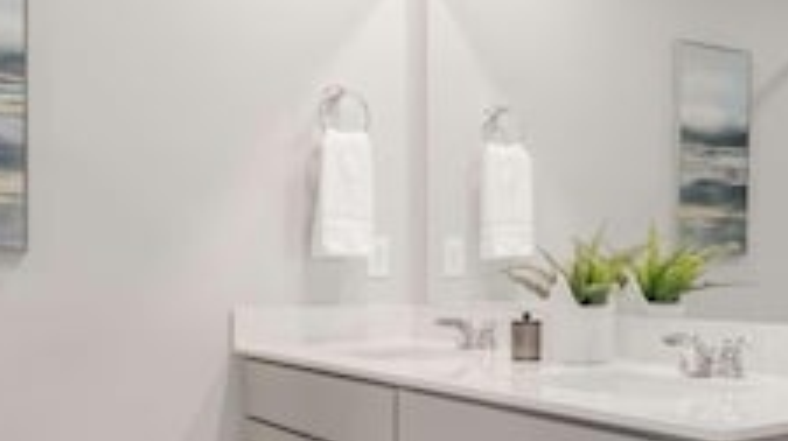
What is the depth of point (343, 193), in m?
2.90
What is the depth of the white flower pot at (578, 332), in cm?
231.4
